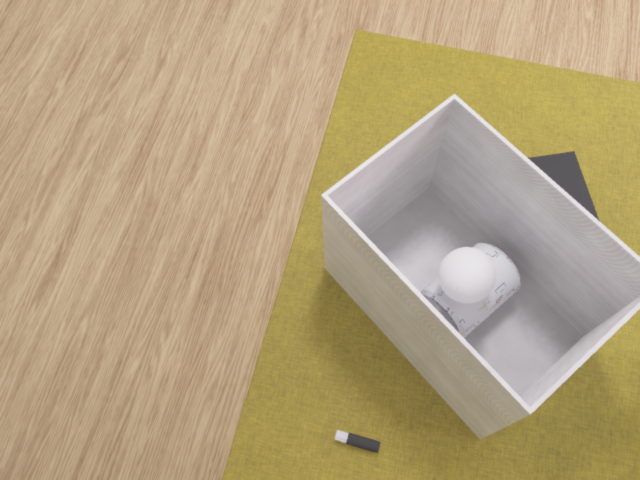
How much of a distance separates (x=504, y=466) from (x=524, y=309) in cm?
20.4

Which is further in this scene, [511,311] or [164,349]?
[164,349]

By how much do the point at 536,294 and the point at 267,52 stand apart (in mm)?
1525

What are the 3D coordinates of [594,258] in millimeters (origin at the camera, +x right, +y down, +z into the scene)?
(304, 20, 703)

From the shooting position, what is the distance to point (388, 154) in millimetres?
716

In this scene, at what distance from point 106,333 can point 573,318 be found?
1.318m

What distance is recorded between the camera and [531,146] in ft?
3.128

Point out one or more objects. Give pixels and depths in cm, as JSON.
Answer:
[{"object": "plug", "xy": [358, 441], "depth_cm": 78.0}]

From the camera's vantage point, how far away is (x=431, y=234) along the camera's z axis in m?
0.897

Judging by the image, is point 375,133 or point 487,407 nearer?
point 487,407

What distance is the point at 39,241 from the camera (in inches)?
73.67

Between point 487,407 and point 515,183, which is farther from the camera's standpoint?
point 515,183

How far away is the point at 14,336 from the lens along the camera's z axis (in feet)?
5.770

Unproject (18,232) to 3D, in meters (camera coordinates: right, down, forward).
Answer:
(-0.894, -0.022, 1.884)

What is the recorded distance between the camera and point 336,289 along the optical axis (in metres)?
0.870

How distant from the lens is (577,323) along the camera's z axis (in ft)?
2.707

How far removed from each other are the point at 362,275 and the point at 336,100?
1.170ft

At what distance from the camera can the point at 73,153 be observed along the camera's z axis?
6.523ft
